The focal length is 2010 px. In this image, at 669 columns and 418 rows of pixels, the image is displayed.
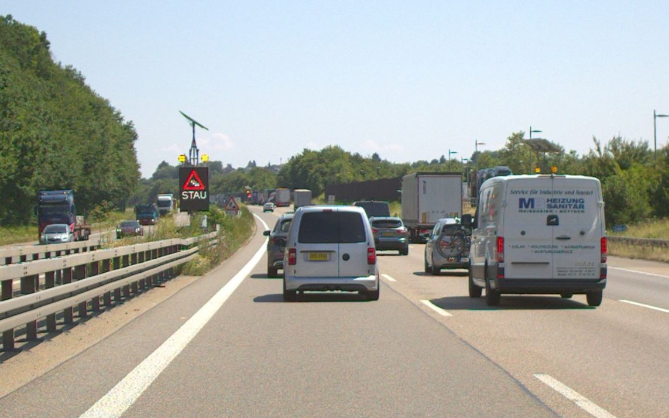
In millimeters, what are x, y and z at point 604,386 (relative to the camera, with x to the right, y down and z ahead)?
(2489, 1619, 18469)

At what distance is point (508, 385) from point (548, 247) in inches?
589

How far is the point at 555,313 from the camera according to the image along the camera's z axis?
32.0 m

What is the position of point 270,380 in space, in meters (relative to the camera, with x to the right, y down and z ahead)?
(-0.60, 1.61, 18.87)

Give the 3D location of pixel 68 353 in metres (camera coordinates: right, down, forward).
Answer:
(-3.01, 1.63, 22.71)

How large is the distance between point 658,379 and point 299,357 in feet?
14.0

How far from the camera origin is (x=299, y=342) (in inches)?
979

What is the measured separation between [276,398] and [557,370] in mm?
4132

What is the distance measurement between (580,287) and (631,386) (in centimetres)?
1475

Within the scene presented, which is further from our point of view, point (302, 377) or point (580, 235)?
point (580, 235)

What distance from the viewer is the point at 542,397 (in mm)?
17291

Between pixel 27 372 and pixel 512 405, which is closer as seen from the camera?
pixel 512 405

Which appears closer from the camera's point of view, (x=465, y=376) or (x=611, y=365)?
(x=465, y=376)

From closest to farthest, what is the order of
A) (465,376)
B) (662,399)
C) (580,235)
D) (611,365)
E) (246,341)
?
1. (662,399)
2. (465,376)
3. (611,365)
4. (246,341)
5. (580,235)

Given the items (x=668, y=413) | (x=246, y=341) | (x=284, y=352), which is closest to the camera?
(x=668, y=413)

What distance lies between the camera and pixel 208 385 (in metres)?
18.3

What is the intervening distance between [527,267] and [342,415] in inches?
707

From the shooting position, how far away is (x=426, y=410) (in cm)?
1606

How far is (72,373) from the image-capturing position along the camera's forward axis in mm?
19736

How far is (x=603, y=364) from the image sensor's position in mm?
21151

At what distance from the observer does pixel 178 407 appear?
16213 mm

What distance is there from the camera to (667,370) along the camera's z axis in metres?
20.0

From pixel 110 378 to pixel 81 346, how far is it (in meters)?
5.13
